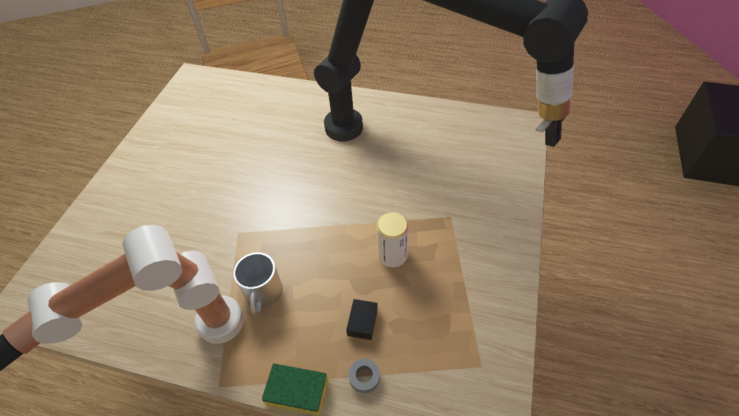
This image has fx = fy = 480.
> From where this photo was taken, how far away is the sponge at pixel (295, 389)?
approximately 0.871m
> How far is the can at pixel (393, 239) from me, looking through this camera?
approximately 0.963m
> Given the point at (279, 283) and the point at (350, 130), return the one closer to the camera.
the point at (279, 283)
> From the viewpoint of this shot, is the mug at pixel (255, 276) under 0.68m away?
no
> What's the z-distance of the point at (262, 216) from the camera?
approximately 1.155m
